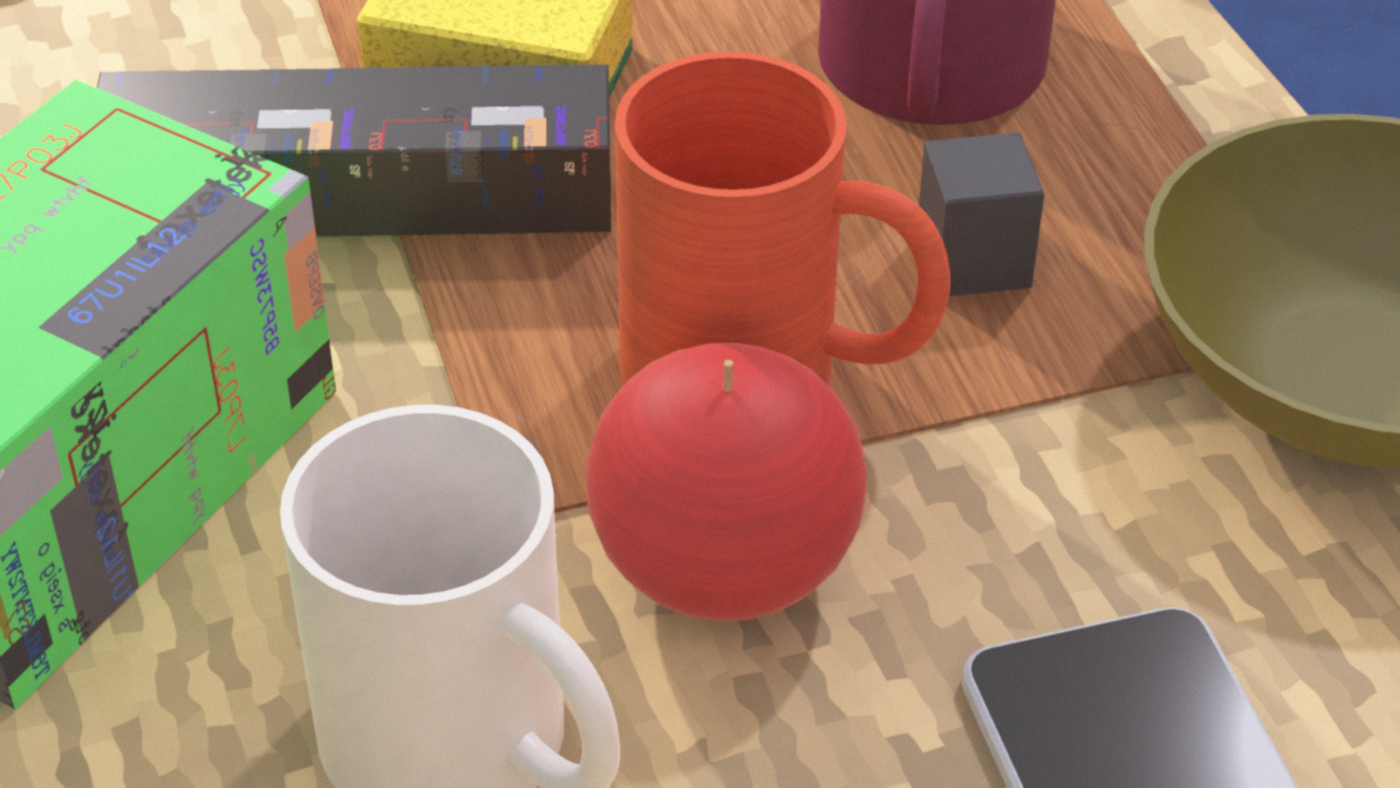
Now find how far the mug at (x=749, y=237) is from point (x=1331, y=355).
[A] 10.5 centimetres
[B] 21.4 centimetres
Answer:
B
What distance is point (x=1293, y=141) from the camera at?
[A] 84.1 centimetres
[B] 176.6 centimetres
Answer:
A
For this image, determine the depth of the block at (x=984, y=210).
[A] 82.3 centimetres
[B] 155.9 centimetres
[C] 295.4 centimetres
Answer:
A
